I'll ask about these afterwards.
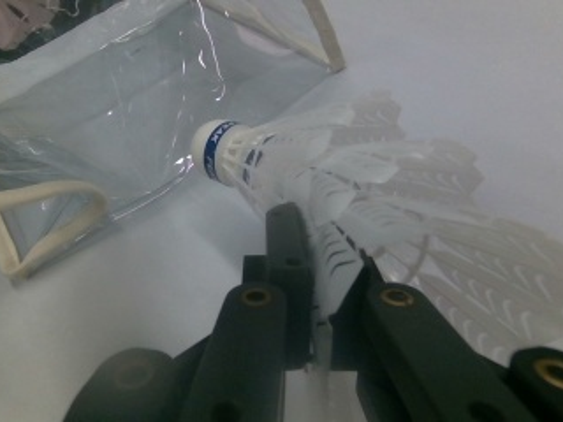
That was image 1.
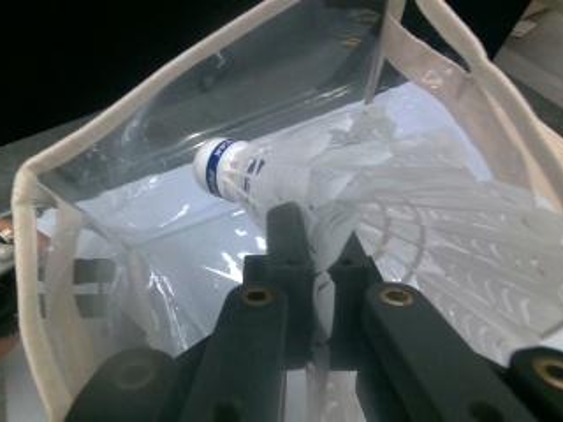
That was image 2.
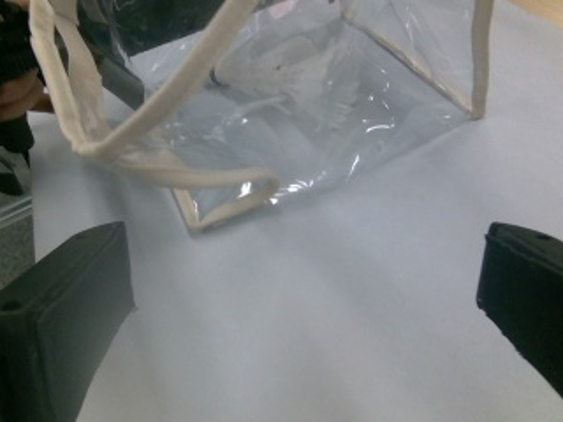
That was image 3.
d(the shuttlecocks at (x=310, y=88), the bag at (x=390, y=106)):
0.075 m
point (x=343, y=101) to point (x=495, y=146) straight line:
0.126 m
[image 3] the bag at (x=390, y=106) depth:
0.329 m
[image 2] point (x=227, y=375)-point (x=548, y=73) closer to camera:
Point (x=227, y=375)
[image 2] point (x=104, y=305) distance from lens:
0.229 m
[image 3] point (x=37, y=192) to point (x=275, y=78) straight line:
0.238 m
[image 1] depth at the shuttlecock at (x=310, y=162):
0.147 m
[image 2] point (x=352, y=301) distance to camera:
0.079 m
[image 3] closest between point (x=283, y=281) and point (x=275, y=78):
Point (x=283, y=281)
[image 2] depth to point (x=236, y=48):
0.215 m
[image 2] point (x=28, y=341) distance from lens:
0.136 m
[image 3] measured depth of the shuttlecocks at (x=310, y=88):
0.356 m
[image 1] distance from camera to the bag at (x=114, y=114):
0.284 m
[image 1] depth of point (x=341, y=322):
0.078 m
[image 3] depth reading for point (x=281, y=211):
0.276 m
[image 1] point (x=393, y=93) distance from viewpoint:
0.243 m
